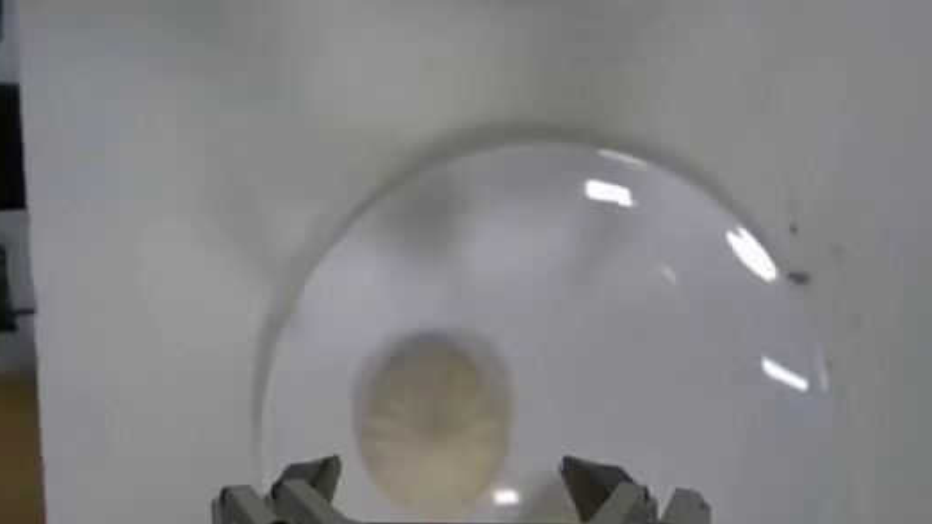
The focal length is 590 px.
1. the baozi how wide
8.5 centimetres
